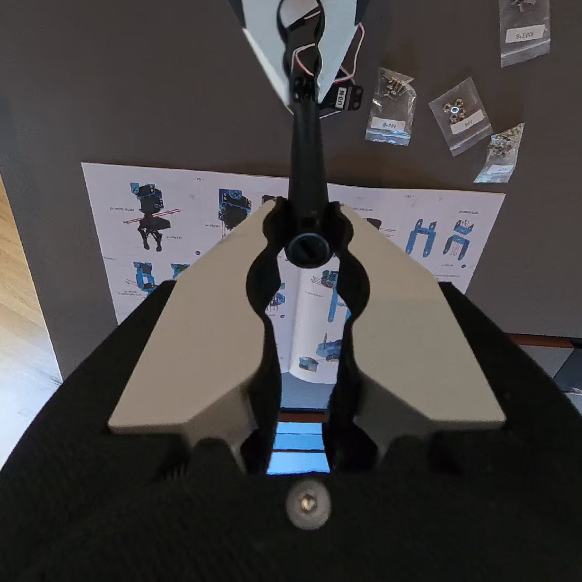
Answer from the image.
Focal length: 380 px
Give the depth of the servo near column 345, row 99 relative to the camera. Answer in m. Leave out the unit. 0.30
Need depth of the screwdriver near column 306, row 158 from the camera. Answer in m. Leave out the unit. 0.16
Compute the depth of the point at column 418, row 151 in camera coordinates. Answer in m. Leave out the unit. 0.34
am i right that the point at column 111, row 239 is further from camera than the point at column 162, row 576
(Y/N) Y.
